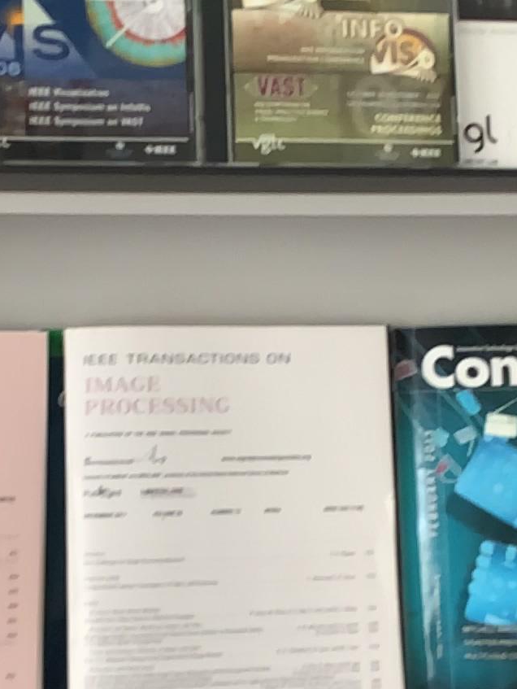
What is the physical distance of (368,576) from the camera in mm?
808

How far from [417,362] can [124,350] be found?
190 mm

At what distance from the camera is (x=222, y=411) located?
805 millimetres

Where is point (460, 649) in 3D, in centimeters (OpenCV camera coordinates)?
(13, 19, 82)

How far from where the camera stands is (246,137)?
69 centimetres

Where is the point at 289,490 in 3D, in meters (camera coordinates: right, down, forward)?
(0.02, 0.09, 0.81)

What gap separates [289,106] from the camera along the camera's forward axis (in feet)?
2.27

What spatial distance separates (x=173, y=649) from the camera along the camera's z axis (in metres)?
0.78

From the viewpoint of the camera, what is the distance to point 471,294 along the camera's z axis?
34.2 inches

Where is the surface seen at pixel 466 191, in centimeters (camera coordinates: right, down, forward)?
(12, -9, 74)

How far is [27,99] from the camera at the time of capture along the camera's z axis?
0.67 m

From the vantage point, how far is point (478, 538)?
32.7 inches

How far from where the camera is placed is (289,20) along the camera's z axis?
2.28ft
